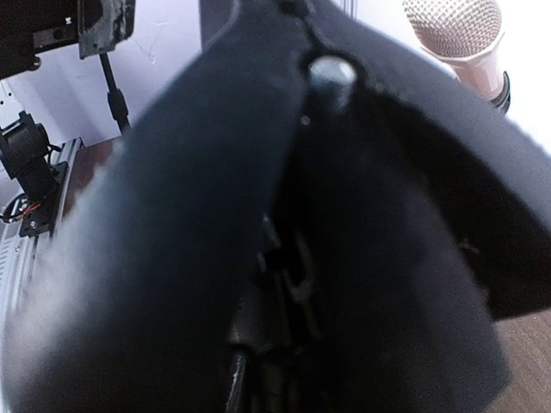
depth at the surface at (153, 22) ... 49.9 centimeters
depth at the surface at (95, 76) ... 50.6 centimeters
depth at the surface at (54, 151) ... 53.0 centimeters
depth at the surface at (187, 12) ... 51.6 centimeters
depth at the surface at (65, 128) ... 53.7 centimeters
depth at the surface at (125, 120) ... 37.1 centimeters
